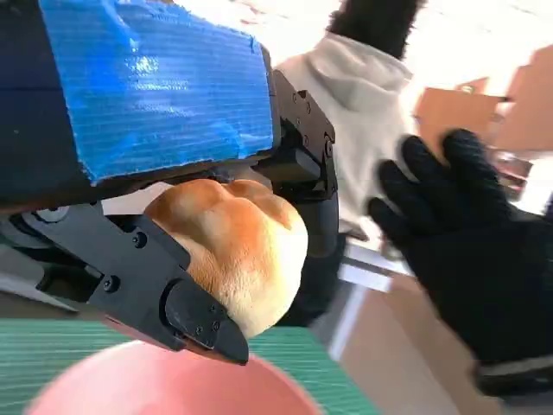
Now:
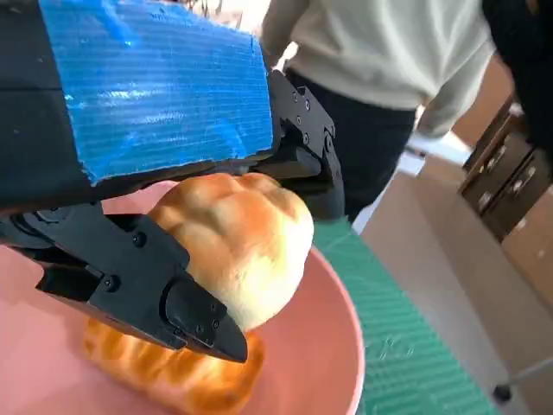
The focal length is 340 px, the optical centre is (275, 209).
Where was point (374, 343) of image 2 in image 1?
out of view
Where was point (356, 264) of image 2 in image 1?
[338, 394]
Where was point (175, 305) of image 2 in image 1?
on the gripper
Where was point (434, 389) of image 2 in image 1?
out of view
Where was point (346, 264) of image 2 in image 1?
[329, 395]
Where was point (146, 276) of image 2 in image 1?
on the gripper
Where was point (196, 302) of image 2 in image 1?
on the gripper
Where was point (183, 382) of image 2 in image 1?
out of view
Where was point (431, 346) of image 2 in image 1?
out of view
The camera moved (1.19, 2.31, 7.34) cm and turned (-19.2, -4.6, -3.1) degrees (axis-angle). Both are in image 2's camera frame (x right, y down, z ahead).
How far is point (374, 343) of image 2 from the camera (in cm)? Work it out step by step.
Match in image 1: out of view, so can't triangulate
Depth by eye ≈ 31.4 cm
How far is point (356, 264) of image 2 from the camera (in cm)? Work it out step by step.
Match in image 1: (338, 394)
Lens distortion: small
With the camera's turn undone = (338, 394) rotated by (19.2, 4.6, 3.1) degrees = (352, 270)
Parallax in y = 270 − 264 = 6 px, too small to triangulate
Depth by eye ≈ 41.7 cm
